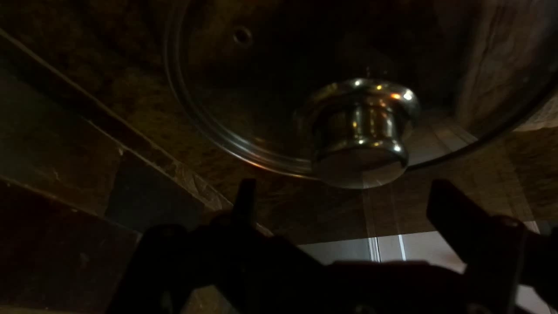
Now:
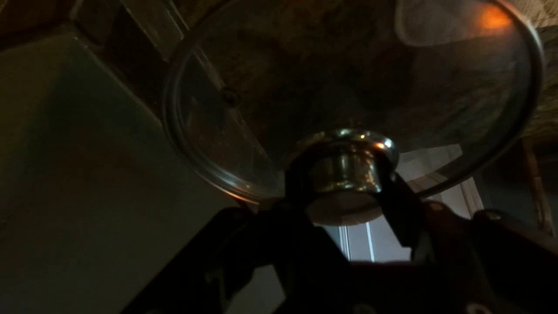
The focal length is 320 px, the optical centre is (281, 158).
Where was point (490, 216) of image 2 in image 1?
on the gripper
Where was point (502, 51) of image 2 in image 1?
out of view
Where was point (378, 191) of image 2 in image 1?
moved
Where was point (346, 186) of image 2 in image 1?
moved
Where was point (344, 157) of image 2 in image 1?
moved
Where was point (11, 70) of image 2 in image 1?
out of view
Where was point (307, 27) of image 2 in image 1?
out of view
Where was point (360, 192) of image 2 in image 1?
moved
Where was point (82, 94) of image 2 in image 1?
out of view
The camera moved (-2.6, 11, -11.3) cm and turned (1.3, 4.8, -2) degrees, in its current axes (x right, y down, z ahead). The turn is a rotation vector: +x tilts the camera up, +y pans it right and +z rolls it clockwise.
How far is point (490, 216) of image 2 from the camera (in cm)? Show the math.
Match in image 1: it moves with the camera, so can't triangulate
Depth by eye ≈ 11.6 cm
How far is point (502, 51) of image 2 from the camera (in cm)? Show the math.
Match in image 1: out of view, so can't triangulate
Depth by eye ≈ 14.3 cm
